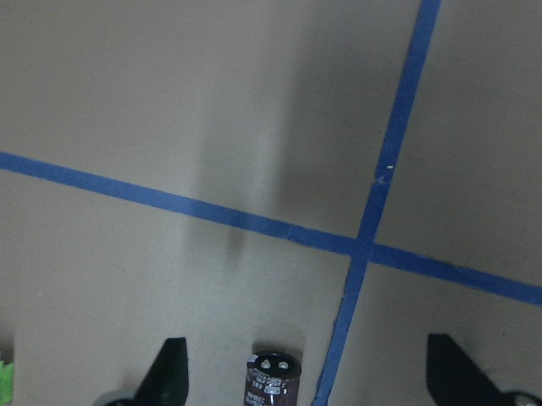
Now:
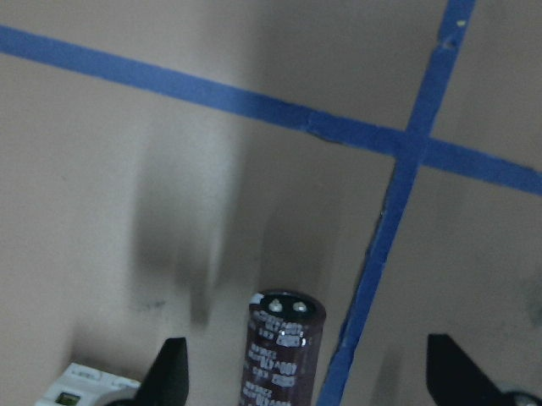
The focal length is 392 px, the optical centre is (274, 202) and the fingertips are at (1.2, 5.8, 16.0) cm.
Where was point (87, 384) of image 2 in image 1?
out of view
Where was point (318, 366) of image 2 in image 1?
out of view
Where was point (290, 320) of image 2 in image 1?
[274, 375]
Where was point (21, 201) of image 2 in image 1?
[93, 286]
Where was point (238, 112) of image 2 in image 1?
[240, 226]
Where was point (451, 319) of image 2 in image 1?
[401, 375]
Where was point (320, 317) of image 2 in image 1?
[297, 373]
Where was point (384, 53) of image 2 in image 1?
[337, 187]
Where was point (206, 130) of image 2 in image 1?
[219, 238]
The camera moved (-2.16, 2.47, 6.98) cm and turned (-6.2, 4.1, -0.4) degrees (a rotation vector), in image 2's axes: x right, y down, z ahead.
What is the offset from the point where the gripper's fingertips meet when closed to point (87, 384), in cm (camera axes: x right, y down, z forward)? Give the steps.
In image 1: out of view, so can't triangulate
Estimated depth ≈ 16.3 cm
Right of the camera = (x - centre x) * depth / focal length = (87 - 274) * 16.3 / 392 = -7.8 cm
Down from the camera = (y - centre y) * depth / focal length = (384 - 202) * 16.3 / 392 = 7.6 cm
From the fingertips = (right, down, depth) - fingertips = (-7.8, 7.6, 16.3) - (1.2, 5.8, 16.0) = (-9.0, 1.8, 0.3) cm
Between the fingers? no
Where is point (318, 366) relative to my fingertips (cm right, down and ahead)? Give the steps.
In image 1: out of view, so can't triangulate
Estimated depth ≈ 17.7 cm
Right of the camera = (x - centre x) * depth / focal length = (318 - 274) * 17.7 / 392 = 2.0 cm
Down from the camera = (y - centre y) * depth / focal length = (366 - 202) * 17.7 / 392 = 7.4 cm
From the fingertips = (right, down, depth) - fingertips = (2.0, 7.4, 17.7) - (1.2, 5.8, 16.0) = (0.8, 1.6, 1.7) cm
Between the fingers? maybe
